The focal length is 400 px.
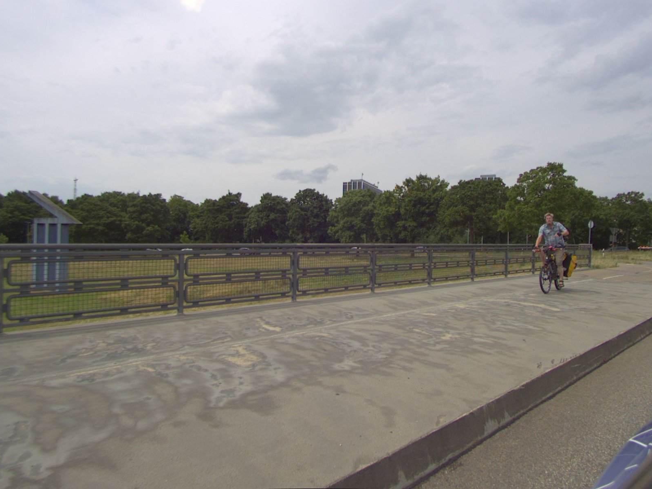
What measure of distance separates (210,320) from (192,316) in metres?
5.39

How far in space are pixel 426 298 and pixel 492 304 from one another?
1.25m

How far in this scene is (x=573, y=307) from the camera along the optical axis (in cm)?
770

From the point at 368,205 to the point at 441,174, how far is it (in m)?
13.4

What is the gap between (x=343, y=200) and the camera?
2875 inches

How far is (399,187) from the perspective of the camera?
6491 cm

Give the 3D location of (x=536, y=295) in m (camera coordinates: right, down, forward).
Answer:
(4.76, 1.10, 9.23)

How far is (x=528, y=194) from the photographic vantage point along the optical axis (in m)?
44.7

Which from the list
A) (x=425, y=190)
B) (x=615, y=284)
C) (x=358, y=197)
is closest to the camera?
(x=615, y=284)

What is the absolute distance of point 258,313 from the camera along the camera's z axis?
3124 cm

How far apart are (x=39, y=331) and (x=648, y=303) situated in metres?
41.2

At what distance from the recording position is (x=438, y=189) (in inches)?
2474

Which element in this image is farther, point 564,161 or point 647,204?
point 647,204

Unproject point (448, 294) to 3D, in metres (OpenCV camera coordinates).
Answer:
(2.73, 1.06, 9.07)

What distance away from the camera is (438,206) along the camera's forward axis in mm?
61087

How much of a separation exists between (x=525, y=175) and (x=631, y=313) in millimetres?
43566

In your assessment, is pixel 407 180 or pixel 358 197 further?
pixel 358 197

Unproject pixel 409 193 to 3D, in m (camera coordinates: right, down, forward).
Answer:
(13.20, -7.65, 63.68)

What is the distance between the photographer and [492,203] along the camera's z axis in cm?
6123

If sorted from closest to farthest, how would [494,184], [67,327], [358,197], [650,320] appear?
[650,320] < [67,327] < [494,184] < [358,197]

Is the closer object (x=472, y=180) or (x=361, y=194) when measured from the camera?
(x=472, y=180)

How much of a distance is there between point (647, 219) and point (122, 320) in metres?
92.5

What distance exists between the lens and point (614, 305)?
816 centimetres
